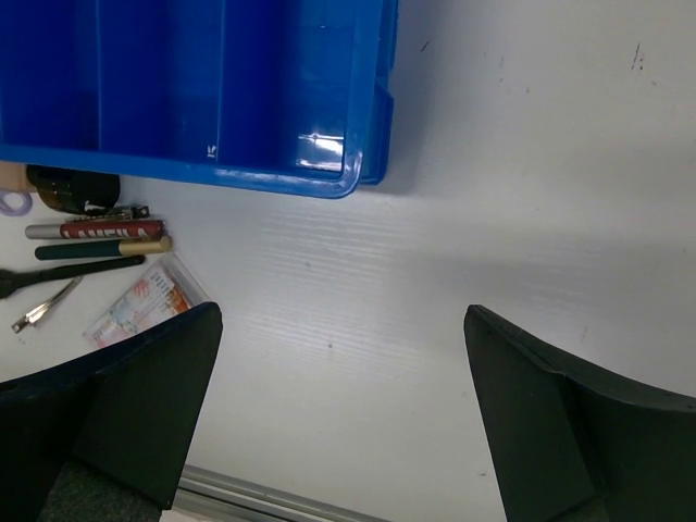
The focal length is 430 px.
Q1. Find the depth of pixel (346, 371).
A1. About 314mm.

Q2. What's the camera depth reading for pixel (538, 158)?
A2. About 253mm.

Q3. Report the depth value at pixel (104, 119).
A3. About 266mm.

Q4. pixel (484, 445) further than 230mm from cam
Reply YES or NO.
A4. YES.

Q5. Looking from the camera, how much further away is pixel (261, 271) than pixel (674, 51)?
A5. About 91mm.

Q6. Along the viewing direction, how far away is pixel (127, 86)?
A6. About 277mm.

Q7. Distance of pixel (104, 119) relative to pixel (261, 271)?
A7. About 141mm.

